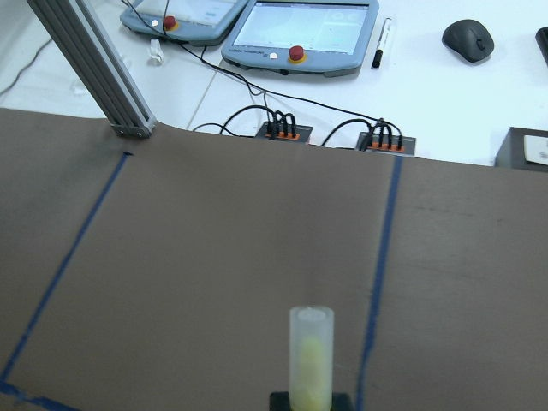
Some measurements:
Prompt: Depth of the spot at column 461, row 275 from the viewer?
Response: It's roughly 43.7 centimetres from the lens.

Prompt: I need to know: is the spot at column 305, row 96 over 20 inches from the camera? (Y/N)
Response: Y

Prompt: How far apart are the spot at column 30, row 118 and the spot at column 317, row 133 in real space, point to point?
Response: I'd say 51.1 centimetres.

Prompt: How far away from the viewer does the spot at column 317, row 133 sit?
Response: Close to 71.5 centimetres.

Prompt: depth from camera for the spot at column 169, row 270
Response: Roughly 49.8 centimetres from the viewpoint.

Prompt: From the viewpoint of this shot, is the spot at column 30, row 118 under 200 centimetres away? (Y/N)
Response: Y

